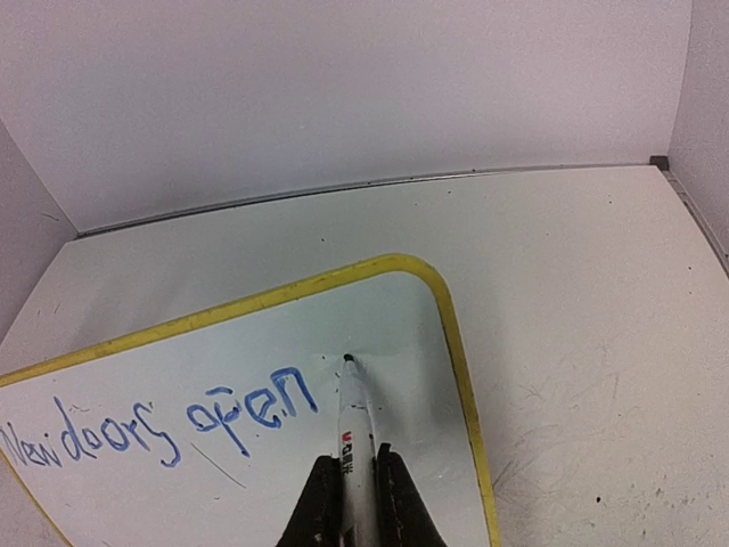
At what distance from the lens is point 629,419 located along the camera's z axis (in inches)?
9.65

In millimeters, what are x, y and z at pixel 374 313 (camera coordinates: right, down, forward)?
(6, 13, 143)

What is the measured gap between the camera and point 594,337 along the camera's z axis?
0.302 metres

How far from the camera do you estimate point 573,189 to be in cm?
43.3

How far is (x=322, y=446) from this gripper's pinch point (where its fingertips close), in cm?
6.9

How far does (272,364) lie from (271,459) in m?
0.049

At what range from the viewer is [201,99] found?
0.506 metres

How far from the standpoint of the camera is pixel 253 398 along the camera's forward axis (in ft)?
0.502

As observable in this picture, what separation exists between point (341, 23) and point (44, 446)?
497mm

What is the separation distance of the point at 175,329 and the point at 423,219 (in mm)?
360

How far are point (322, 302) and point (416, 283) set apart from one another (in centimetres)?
3.5

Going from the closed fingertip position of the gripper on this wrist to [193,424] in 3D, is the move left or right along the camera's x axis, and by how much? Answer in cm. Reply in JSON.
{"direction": "left", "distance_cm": 7.5}

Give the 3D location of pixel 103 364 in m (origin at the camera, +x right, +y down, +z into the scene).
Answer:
(-0.116, 0.039, 0.151)

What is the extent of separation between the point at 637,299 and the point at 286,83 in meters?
0.487

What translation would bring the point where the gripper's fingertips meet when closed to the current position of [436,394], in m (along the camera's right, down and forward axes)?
(0.030, -0.004, 0.057)

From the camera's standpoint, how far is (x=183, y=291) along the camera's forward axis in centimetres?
48.4

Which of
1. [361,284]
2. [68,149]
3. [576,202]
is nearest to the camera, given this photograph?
[361,284]

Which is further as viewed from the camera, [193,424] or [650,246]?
[650,246]

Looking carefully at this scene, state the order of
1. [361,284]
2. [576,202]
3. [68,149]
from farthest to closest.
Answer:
[68,149] → [576,202] → [361,284]

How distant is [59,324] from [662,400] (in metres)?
0.788

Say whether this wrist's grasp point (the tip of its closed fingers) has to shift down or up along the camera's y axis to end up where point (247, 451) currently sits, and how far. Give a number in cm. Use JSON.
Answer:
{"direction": "down", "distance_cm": 2.7}

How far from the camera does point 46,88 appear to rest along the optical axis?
492 mm

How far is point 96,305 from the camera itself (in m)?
0.522

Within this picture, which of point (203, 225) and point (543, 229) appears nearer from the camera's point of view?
point (543, 229)

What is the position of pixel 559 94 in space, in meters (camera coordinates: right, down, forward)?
(0.262, -0.237, 0.424)

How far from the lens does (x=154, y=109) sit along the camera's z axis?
52.4 centimetres

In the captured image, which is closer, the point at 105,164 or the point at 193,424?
the point at 193,424
